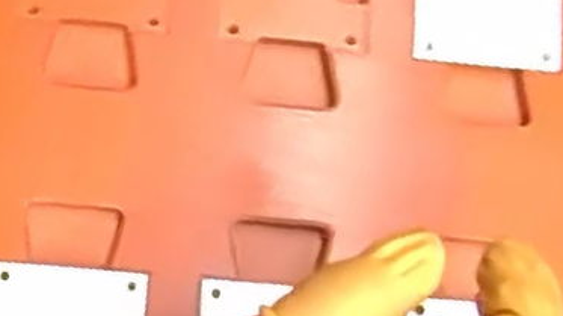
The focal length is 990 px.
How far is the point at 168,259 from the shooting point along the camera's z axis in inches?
11.15

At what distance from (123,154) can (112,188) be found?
0.010m

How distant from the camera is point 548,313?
0.698 ft

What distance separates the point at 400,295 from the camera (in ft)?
0.729

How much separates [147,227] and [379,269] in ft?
0.279

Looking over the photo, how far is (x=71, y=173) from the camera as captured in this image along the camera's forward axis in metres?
0.285

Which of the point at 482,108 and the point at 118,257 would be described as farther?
the point at 482,108

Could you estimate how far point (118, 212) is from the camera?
28.4 cm

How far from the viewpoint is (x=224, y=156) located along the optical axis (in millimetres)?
292

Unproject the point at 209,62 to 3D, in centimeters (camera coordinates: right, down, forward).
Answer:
(-2.2, -2.8, 29.8)

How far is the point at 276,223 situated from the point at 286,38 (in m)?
0.057

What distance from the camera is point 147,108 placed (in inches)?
11.48

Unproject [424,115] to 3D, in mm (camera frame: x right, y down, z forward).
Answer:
(43, -13, 308)

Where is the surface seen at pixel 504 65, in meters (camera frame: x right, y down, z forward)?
(0.068, -0.028, 0.315)

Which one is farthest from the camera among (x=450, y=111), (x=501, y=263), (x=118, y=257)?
(x=450, y=111)

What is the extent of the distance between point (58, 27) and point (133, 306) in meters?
0.086

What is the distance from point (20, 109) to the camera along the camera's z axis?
0.285 metres

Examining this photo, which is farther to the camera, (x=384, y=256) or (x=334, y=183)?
(x=334, y=183)

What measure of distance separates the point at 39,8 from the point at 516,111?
0.484ft

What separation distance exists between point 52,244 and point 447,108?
126mm

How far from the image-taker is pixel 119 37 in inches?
11.68

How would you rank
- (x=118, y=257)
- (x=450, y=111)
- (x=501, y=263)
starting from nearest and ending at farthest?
(x=501, y=263)
(x=118, y=257)
(x=450, y=111)
